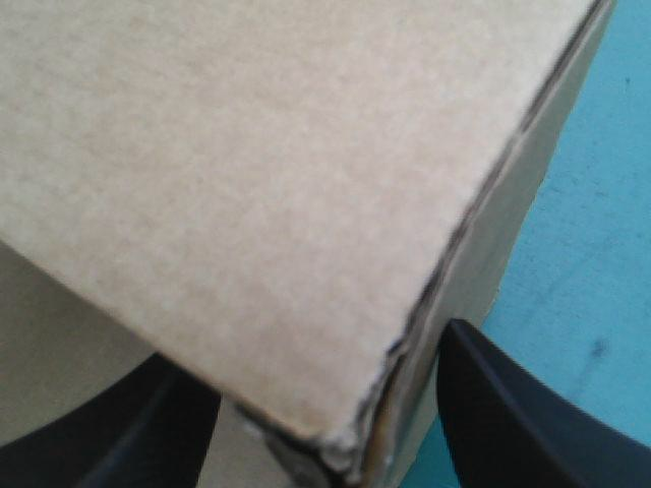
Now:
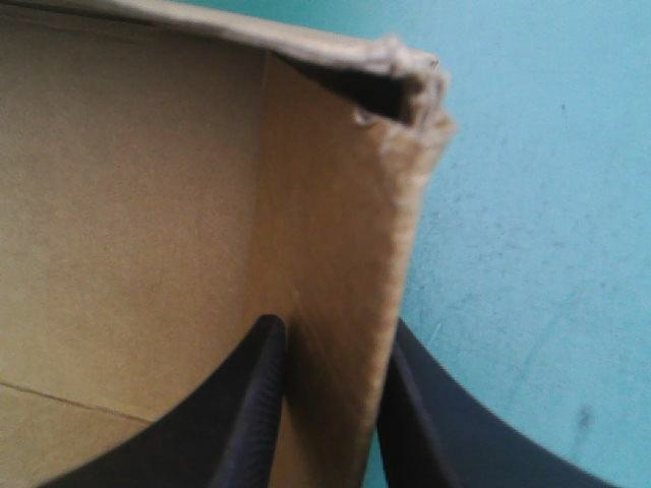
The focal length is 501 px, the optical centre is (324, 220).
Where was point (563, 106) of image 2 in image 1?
[626, 78]
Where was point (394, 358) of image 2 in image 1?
on the gripper
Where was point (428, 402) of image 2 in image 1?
on the gripper
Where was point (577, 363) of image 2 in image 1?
[600, 299]
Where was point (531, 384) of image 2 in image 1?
[550, 310]
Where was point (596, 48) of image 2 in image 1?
out of view
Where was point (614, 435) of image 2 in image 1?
[627, 371]
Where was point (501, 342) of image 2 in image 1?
[528, 268]
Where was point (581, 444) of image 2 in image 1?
[591, 372]
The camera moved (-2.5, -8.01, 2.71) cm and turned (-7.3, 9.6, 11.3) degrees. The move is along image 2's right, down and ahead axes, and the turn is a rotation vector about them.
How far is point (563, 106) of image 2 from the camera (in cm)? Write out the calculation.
In image 1: (626, 78)
Lens distortion: small
Without the rotation = (626, 78) rotated by (7.3, -9.6, -11.3) degrees = (496, -27)
Parallax in y = -27 − 106 = -133 px
Pixels from centre = -27 − 220 = -247 px
Depth = (focal length × move down − pixels from centre × move ahead) / parallax = (501 × (-8.01) − (-247) × 2.71) / (-133) = (-4013.01 − (-669.37)) / (-133) = -3343.64 / (-133) = 25.1 cm
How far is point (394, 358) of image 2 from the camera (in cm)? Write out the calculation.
In image 1: it moves with the camera, so can't triangulate
Depth by eye ≈ 9.8 cm
